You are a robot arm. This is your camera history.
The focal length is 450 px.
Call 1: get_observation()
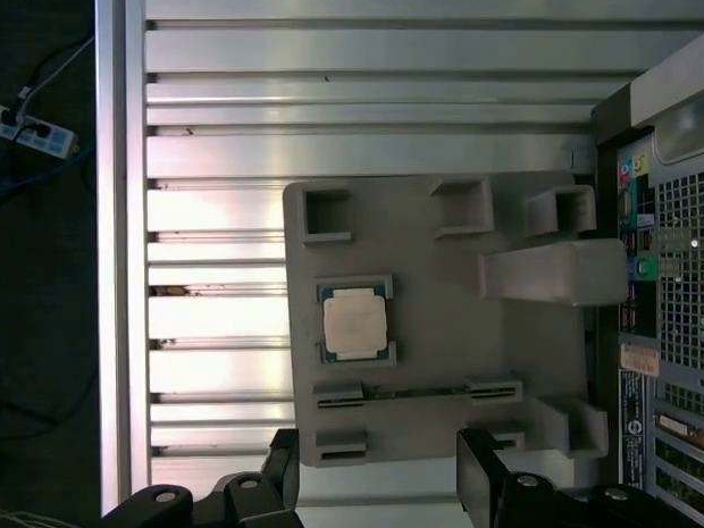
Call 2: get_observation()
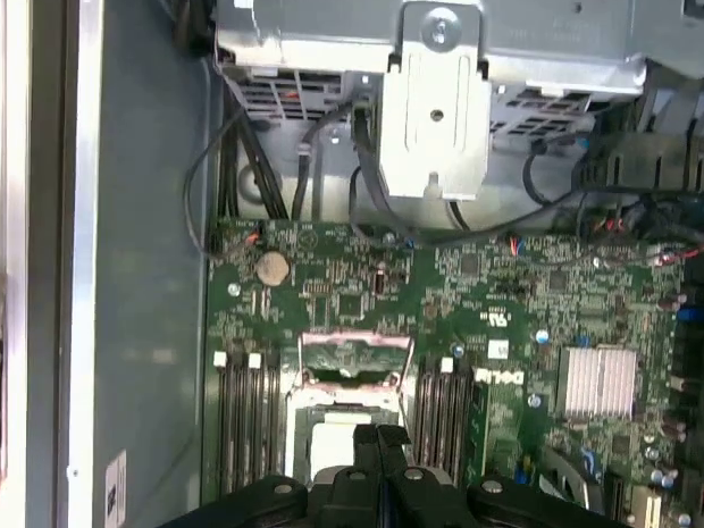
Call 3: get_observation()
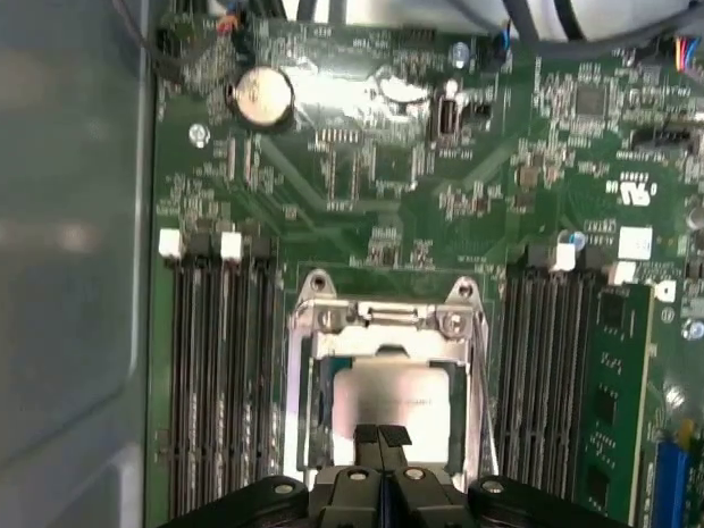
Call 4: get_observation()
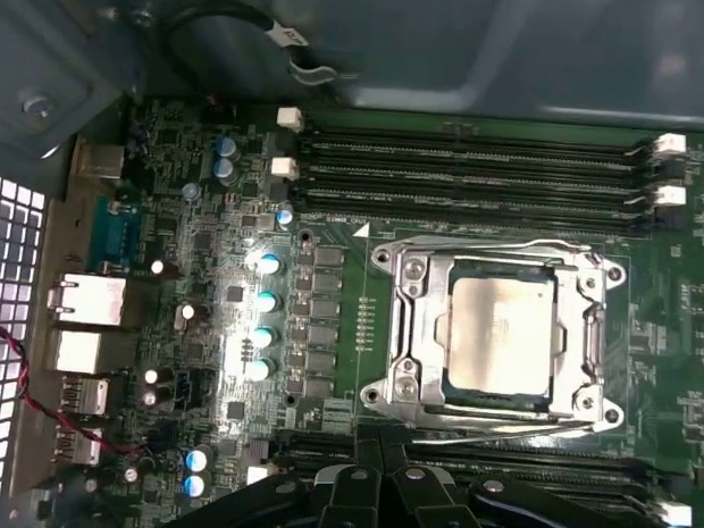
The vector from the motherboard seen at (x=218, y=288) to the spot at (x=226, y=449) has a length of 0.06 m.
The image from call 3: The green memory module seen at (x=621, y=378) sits 0.15 m from the camera.
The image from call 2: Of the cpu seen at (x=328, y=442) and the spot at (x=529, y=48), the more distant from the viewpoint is the cpu seen at (x=328, y=442).
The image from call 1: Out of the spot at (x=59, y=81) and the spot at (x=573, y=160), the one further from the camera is the spot at (x=59, y=81).
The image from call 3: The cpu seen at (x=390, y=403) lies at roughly 0.17 m from the camera.
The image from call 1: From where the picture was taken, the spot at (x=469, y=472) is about 0.13 m away.
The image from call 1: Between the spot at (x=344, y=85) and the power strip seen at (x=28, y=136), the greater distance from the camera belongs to the power strip seen at (x=28, y=136).
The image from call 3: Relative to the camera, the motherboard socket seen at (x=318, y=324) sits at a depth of 0.17 m.
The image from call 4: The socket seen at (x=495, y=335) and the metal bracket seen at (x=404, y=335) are 0.04 m apart.
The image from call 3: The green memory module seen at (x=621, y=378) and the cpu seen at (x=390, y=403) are 0.08 m apart.
